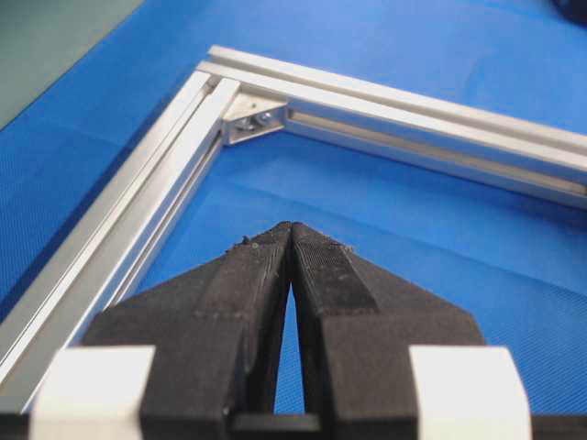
[request] Estimate the distance between the camera and point (87, 129).
[a] 14 inches
[b] 7 inches
[reply] a
[request] Given point (550, 354) and point (450, 53), return the one farther from the camera.
[a] point (550, 354)
[b] point (450, 53)
[reply] b
[request] Depth reading at point (116, 179)?
[a] 12 inches
[b] 6 inches
[c] 3 inches
[reply] a
